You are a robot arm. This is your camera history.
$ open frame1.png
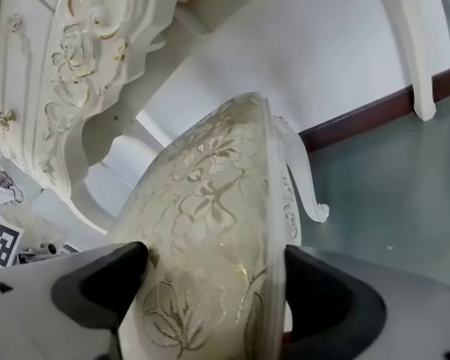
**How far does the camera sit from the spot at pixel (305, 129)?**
55.3 centimetres, roughly.

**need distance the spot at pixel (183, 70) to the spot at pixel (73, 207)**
roughly 52.5 centimetres

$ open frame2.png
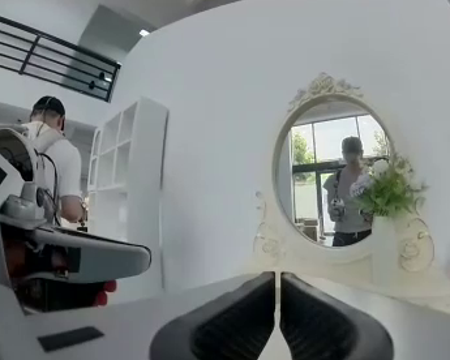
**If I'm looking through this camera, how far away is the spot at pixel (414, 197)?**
It's 34.8 centimetres away.

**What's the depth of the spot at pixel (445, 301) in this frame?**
24.8 centimetres from the camera.

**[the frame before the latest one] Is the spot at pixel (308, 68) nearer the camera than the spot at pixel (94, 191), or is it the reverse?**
That would be the spot at pixel (308, 68).

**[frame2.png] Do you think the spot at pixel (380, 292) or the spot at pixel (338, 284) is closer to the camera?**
the spot at pixel (380, 292)

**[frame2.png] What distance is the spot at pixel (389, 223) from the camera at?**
Approximately 40.0 centimetres.

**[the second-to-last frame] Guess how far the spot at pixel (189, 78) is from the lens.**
Its depth is about 48.4 centimetres.

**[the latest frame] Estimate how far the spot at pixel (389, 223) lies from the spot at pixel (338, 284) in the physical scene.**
About 27.3 centimetres apart.

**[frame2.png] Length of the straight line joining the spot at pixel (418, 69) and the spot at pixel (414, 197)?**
I'd say 48.8 centimetres.

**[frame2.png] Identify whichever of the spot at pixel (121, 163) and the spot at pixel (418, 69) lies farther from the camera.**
The more distant is the spot at pixel (121, 163).

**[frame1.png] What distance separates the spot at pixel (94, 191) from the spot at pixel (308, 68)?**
The distance is about 137.0 centimetres.

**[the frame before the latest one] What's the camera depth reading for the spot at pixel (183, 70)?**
Approximately 46.4 centimetres.

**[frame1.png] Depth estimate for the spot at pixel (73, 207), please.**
Its depth is about 33.3 centimetres.

